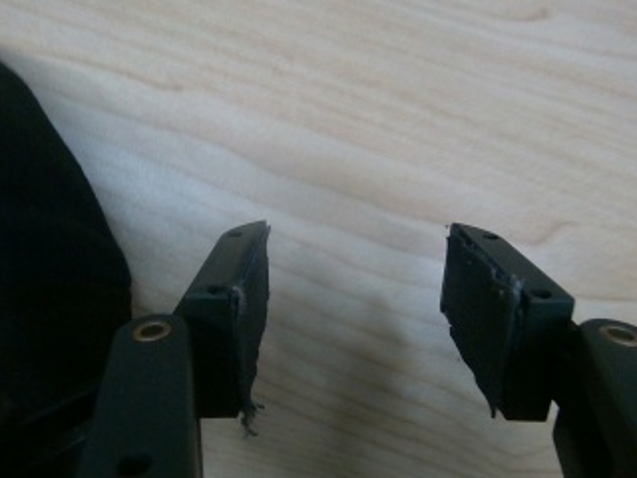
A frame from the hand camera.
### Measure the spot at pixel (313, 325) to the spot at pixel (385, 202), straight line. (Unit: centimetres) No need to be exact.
5 cm.

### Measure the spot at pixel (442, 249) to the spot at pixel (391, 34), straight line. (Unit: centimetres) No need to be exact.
9 cm.

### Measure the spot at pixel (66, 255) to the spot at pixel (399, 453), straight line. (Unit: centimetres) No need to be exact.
9 cm.

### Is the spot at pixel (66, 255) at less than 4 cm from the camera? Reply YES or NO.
NO.

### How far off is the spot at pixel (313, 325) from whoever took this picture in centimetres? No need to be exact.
12 cm.

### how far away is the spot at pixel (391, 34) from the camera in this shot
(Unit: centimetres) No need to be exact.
17 cm.

